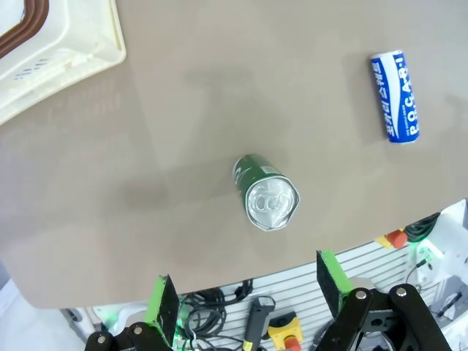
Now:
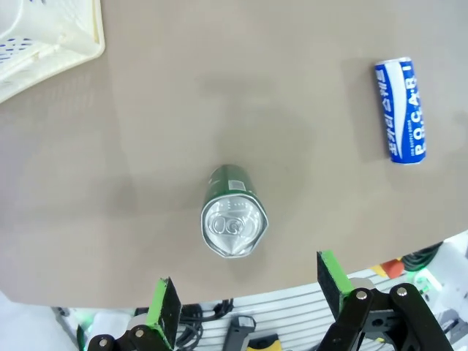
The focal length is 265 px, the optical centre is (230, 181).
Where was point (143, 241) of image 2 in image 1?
[174, 232]
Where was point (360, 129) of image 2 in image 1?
[360, 115]
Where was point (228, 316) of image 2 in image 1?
[248, 298]
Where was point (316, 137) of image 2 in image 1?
[323, 125]
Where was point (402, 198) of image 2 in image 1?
[401, 174]
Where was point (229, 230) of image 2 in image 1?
[269, 207]
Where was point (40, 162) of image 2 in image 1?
[68, 167]
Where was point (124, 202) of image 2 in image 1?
[155, 197]
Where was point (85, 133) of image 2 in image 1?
[113, 135]
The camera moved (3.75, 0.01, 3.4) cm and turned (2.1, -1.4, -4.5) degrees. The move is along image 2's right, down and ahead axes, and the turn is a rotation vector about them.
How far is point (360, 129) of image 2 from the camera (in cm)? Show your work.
Same point in image 1: (360, 115)
Lens distortion: too large to triangulate
Estimated depth ≈ 32.0 cm
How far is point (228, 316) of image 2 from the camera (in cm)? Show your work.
Same point in image 1: (248, 298)
Lens distortion: too large to triangulate
Estimated depth ≈ 52.4 cm
